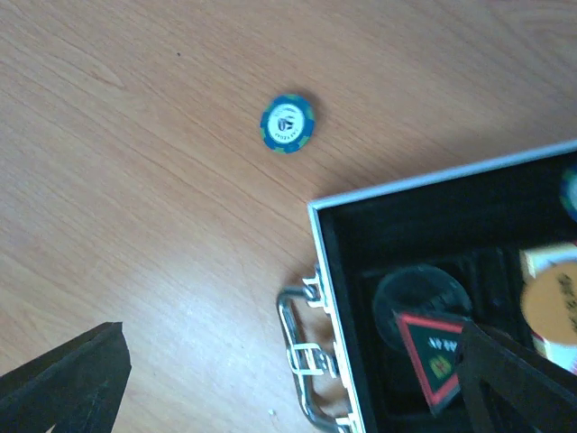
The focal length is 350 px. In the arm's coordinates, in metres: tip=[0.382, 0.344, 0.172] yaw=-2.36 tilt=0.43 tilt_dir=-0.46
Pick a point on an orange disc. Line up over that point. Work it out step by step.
Orange disc: pixel (552, 309)
Spot straight below the gripper: (322, 264)
Error right in the image ~ 0.131 m
Error up in the image ~ -0.023 m
Image right, in the arm's axes = (cos(yaw), sin(yaw)) = (cos(-2.36), sin(-2.36)) = (-0.710, -0.704)
Image up, in the arm's axes = (-sin(yaw), cos(yaw)) = (0.704, -0.710)
Move = error right * image right + error up * image up = 0.131 * (-0.710, -0.704) + (-0.023) * (0.704, -0.710) = (-0.109, -0.076) m
Target = tip + move = (0.382, 0.344) + (-0.109, -0.076) = (0.273, 0.268) m
Length of the move = sqrt((-0.109)**2 + (-0.076)**2) = 0.133 m
Already lined up (within 0.02 m)? 0.133 >= 0.02, so no
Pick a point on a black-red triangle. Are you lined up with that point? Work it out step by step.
Black-red triangle: pixel (431, 355)
Spot straight below the gripper: (322, 264)
Error right in the image ~ 0.068 m
Error up in the image ~ -0.059 m
Image right, in the arm's axes = (cos(yaw), sin(yaw)) = (cos(-2.36), sin(-2.36)) = (-0.710, -0.704)
Image up, in the arm's axes = (-sin(yaw), cos(yaw)) = (0.704, -0.710)
Move = error right * image right + error up * image up = 0.068 * (-0.710, -0.704) + (-0.059) * (0.704, -0.710) = (-0.090, -0.006) m
Target = tip + move = (0.382, 0.344) + (-0.090, -0.006) = (0.292, 0.338) m
Length of the move = sqrt((-0.090)**2 + (-0.006)**2) = 0.090 m
Lined up (within 0.02 m)? 0.090 >= 0.02, so no
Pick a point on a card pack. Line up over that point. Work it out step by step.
Card pack: pixel (544, 262)
Spot straight below the gripper: (322, 264)
Error right in the image ~ 0.127 m
Error up in the image ~ 0.004 m
Image right, in the arm's axes = (cos(yaw), sin(yaw)) = (cos(-2.36), sin(-2.36)) = (-0.710, -0.704)
Image up, in the arm's axes = (-sin(yaw), cos(yaw)) = (0.704, -0.710)
Move = error right * image right + error up * image up = 0.127 * (-0.710, -0.704) + 0.004 * (0.704, -0.710) = (-0.087, -0.092) m
Target = tip + move = (0.382, 0.344) + (-0.087, -0.092) = (0.295, 0.252) m
Length of the move = sqrt((-0.087)**2 + (-0.092)**2) = 0.127 m
Already lined up (within 0.02 m)? 0.127 >= 0.02, so no
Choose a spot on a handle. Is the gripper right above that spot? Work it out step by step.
Handle: pixel (311, 361)
Spot straight below the gripper: (322, 264)
Error right in the image ~ -0.009 m
Error up in the image ~ -0.070 m
Image right, in the arm's axes = (cos(yaw), sin(yaw)) = (cos(-2.36), sin(-2.36)) = (-0.710, -0.704)
Image up, in the arm's axes = (-sin(yaw), cos(yaw)) = (0.704, -0.710)
Move = error right * image right + error up * image up = -0.009 * (-0.710, -0.704) + (-0.070) * (0.704, -0.710) = (-0.043, 0.056) m
Target = tip + move = (0.382, 0.344) + (-0.043, 0.056) = (0.339, 0.400) m
Length of the move = sqrt((-0.043)**2 + 0.056**2) = 0.071 m
Lined up (within 0.02 m)? 0.071 >= 0.02, so no
